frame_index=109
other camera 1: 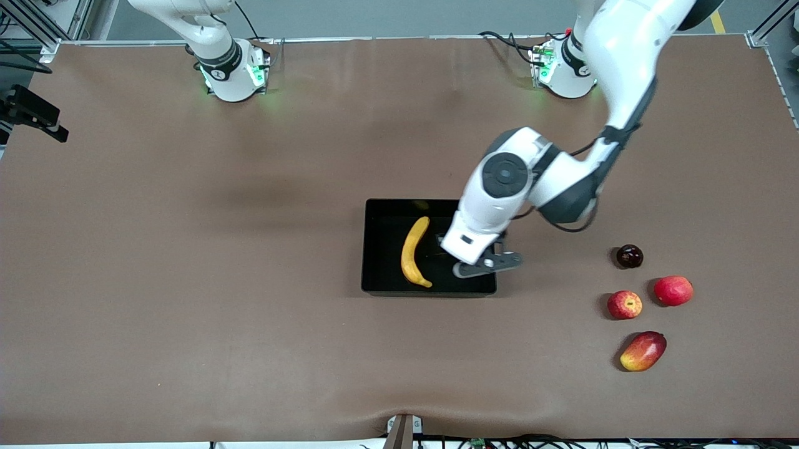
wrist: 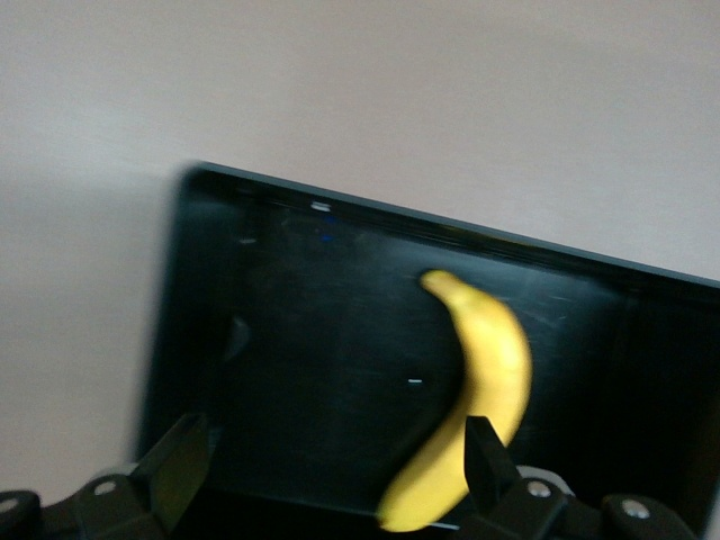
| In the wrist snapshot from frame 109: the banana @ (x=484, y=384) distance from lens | 292mm |
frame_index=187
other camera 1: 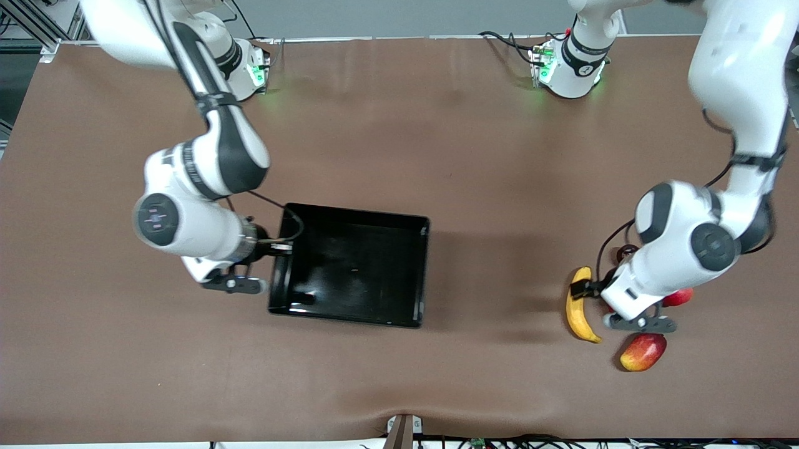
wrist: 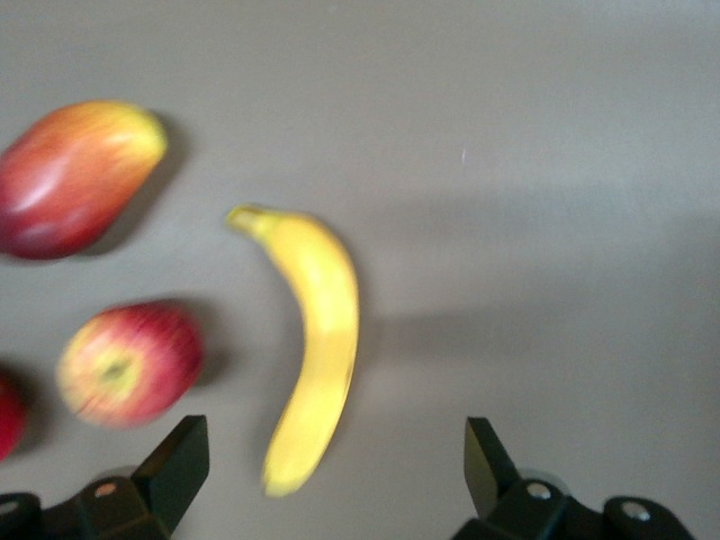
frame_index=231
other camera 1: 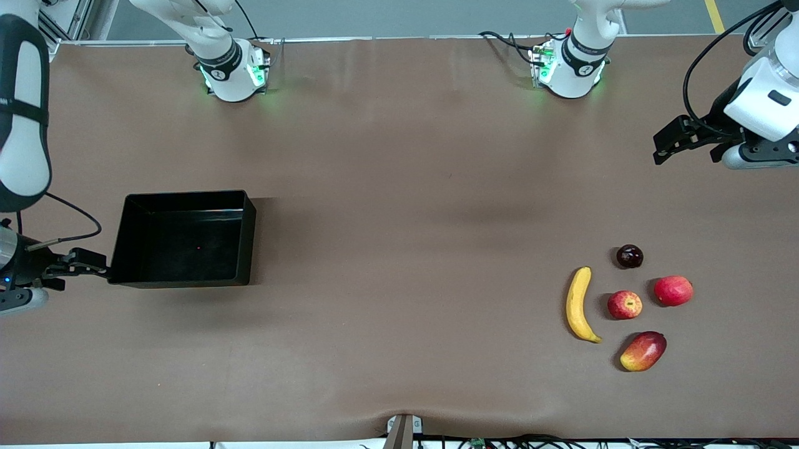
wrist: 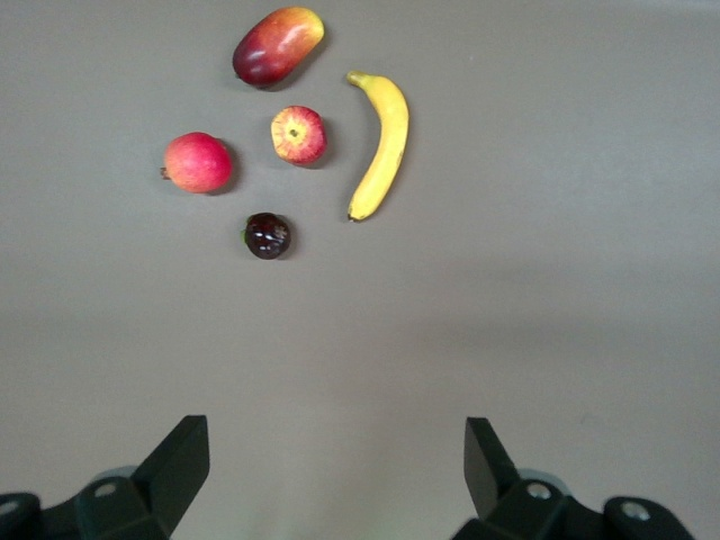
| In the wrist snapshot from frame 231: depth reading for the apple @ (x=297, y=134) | 520mm |
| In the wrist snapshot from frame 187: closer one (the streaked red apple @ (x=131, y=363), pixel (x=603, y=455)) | The streaked red apple @ (x=131, y=363) |
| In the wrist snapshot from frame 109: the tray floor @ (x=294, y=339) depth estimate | 315mm |
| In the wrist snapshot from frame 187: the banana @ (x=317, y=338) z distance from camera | 270mm |
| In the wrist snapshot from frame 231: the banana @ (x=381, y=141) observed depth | 551mm |
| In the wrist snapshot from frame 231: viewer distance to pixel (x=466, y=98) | 570mm |
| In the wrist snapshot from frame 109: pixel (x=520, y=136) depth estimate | 306mm |
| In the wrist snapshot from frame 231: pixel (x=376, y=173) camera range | 552mm |
